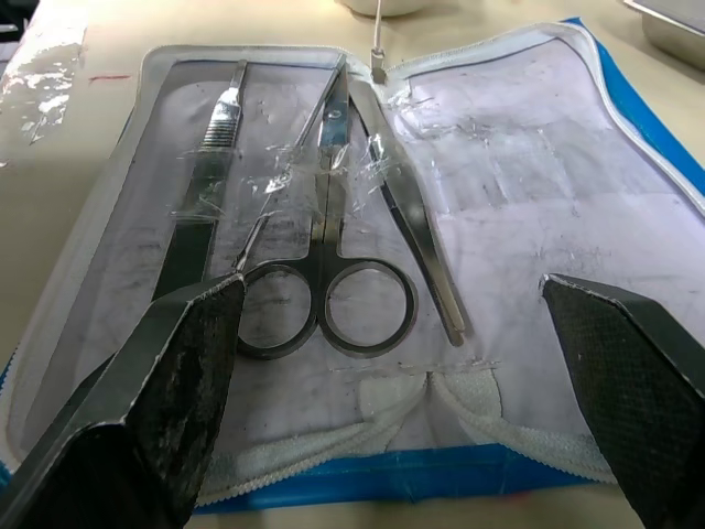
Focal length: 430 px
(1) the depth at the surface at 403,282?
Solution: around 105 millimeters
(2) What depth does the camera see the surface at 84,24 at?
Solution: around 213 millimeters
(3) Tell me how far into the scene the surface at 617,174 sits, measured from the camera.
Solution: around 123 millimeters
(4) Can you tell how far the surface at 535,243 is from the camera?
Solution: around 110 millimeters
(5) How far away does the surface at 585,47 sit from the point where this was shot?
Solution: around 162 millimeters
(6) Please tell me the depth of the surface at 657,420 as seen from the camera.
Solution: around 63 millimeters
